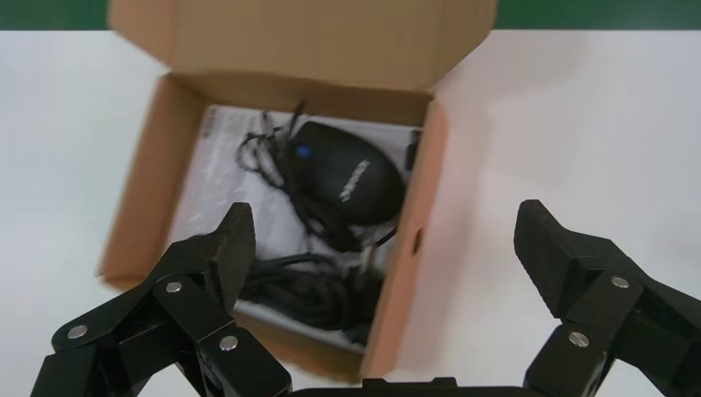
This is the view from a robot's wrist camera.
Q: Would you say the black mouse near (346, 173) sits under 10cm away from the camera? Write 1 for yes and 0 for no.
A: 0
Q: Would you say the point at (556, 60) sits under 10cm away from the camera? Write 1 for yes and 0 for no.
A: 0
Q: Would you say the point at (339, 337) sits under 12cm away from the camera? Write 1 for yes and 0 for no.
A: 0
